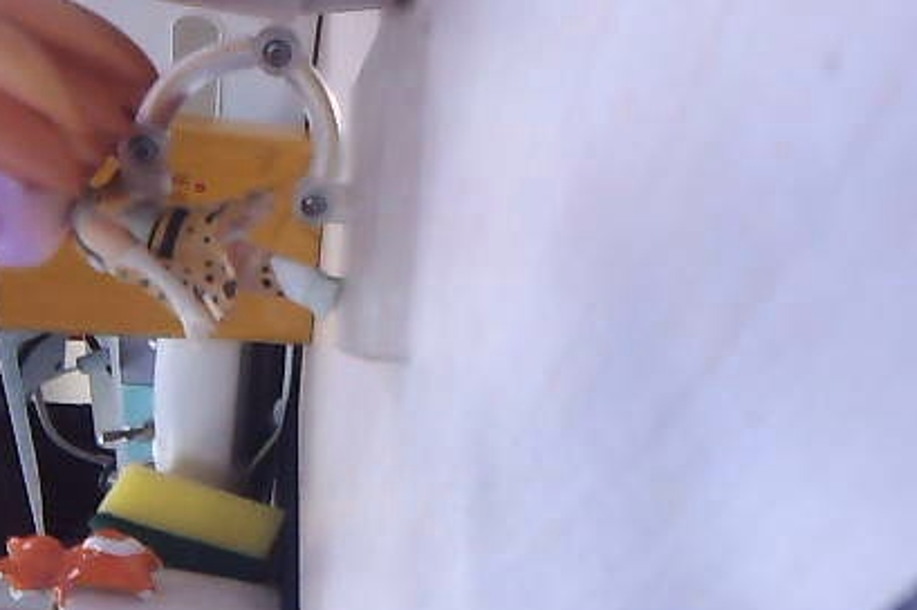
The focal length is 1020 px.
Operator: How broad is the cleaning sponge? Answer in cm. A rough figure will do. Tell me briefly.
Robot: The physical width of the cleaning sponge comes out to 4cm.
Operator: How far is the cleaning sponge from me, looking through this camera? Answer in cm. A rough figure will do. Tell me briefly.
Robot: The estimated depth of the cleaning sponge from the camera is 42cm.
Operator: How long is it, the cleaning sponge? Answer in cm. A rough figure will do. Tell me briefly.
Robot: The estimated length of the cleaning sponge is 7cm.
